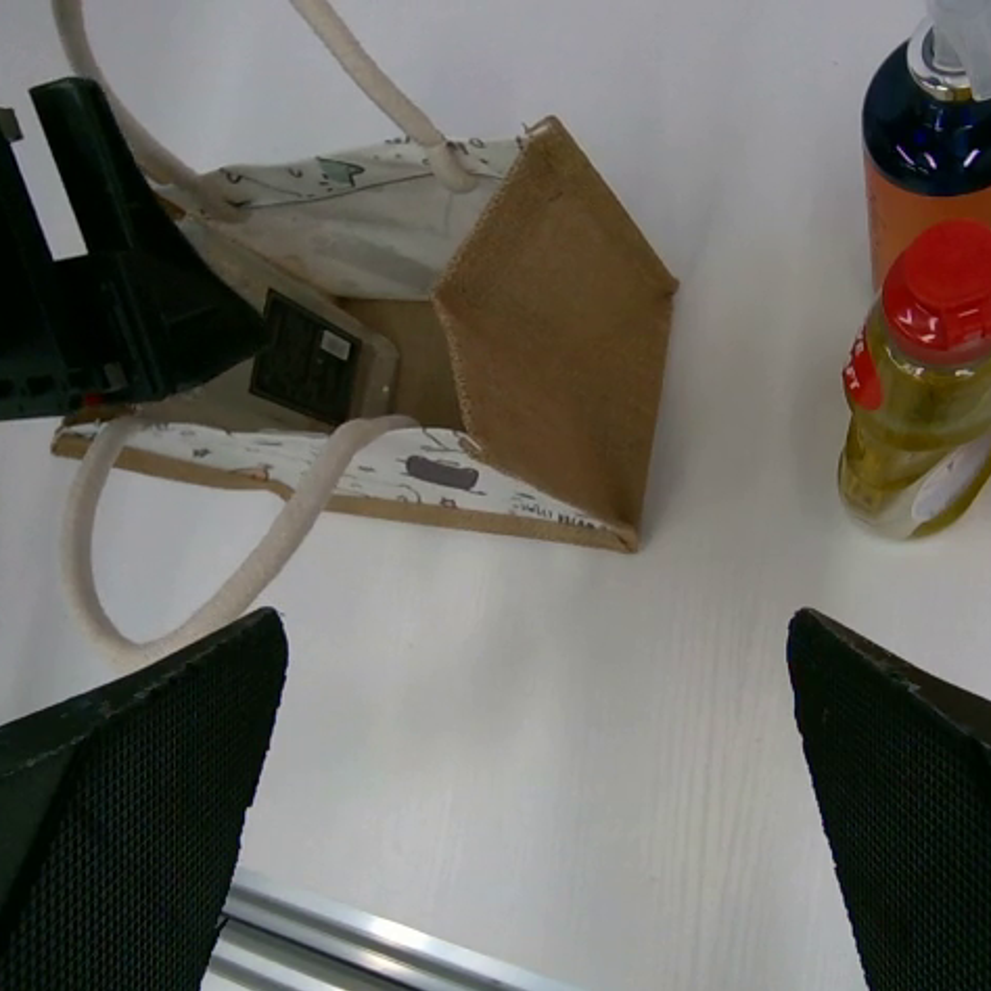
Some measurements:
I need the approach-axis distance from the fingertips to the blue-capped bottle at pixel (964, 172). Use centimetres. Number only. 15.5
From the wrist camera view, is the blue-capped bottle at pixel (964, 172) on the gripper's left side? no
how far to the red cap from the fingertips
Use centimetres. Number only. 11.5
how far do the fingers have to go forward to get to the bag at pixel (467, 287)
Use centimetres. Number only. 16.3
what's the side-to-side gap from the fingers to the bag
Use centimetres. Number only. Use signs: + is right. -2.6
